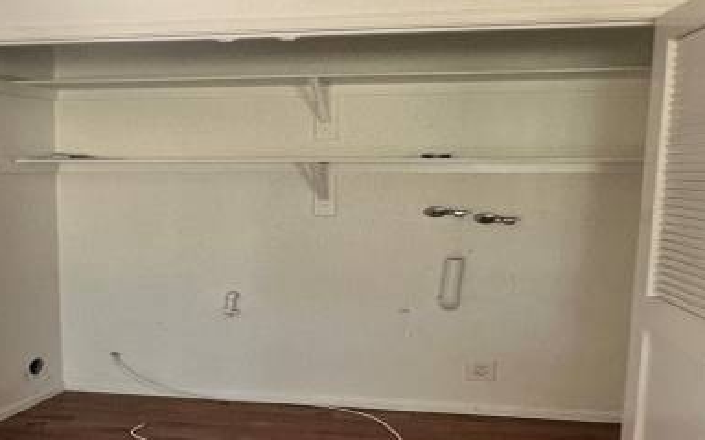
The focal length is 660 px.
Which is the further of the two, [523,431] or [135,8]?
[523,431]

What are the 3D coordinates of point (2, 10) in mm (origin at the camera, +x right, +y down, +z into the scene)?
(-1368, -826, 2373)

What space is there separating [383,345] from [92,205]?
178cm

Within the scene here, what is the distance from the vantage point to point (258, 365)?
3.61 metres

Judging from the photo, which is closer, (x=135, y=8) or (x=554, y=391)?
(x=135, y=8)

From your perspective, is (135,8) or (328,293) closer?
(135,8)

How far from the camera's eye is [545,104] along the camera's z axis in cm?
346

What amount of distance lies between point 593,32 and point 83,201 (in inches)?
104

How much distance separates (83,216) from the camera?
355 cm

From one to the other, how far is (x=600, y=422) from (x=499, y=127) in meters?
1.56

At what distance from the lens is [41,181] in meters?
3.36

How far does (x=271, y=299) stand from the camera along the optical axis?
141 inches

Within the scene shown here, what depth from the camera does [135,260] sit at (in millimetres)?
3565

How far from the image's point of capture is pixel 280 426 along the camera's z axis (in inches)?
129

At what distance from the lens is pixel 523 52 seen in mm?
3343

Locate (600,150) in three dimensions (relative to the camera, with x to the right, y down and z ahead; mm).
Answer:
(1159, -338, 3481)

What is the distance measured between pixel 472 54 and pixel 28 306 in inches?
103

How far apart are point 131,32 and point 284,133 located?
125cm

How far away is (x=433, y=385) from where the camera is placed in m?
3.60

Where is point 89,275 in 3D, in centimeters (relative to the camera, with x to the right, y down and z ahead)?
(-152, 32, 358)

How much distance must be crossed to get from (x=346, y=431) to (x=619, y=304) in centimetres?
148
